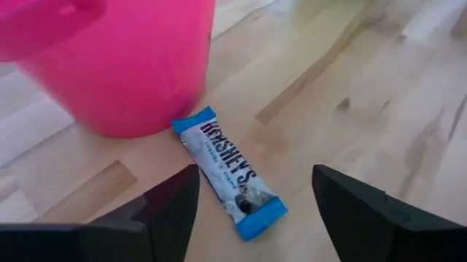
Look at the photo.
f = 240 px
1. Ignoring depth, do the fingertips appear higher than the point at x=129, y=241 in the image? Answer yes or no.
Yes.
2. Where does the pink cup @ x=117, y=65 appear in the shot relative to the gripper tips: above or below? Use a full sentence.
The pink cup @ x=117, y=65 appears above the gripper tips in the shot.
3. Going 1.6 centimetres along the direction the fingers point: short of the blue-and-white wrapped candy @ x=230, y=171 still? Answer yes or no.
yes
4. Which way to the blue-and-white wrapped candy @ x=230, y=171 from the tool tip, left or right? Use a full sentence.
To line up with the blue-and-white wrapped candy @ x=230, y=171, the gripper must shift left.
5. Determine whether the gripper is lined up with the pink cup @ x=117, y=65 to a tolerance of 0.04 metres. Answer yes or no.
no
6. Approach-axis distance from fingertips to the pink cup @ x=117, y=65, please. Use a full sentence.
In the pointing direction, the distance still to close between the jaws and the pink cup @ x=117, y=65 is 1.8 centimetres.
